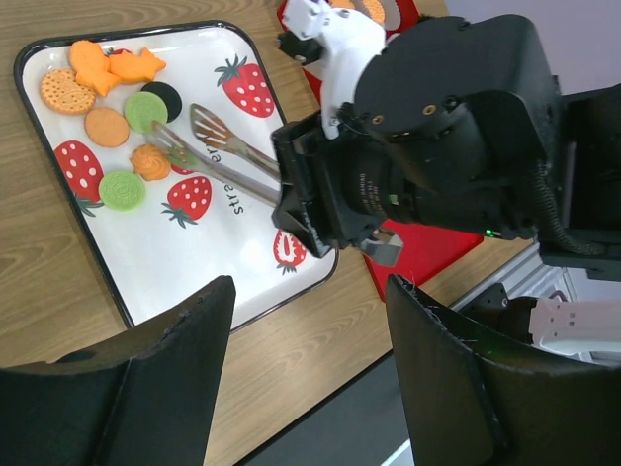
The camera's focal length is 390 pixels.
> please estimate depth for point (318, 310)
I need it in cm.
51.0 cm
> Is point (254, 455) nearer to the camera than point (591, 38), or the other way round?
Point (254, 455)
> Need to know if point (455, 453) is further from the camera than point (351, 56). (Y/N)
N
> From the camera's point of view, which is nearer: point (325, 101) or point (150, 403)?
Point (150, 403)
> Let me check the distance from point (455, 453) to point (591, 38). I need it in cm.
77.0 cm
